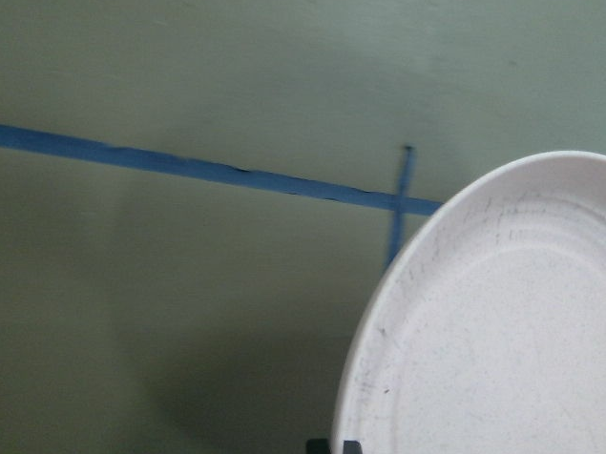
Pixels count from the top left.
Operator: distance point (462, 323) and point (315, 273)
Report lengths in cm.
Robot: It's about 9.4 centimetres.
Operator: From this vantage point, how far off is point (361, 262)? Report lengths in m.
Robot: The camera is 0.275 metres from point (361, 262).
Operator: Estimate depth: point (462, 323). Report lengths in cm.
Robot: It's about 19.3 centimetres away.
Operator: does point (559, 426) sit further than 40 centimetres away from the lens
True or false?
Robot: false
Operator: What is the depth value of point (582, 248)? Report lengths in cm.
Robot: About 21.6 centimetres from the camera.
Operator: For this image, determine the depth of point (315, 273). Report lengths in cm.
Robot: 26.2 centimetres or so.
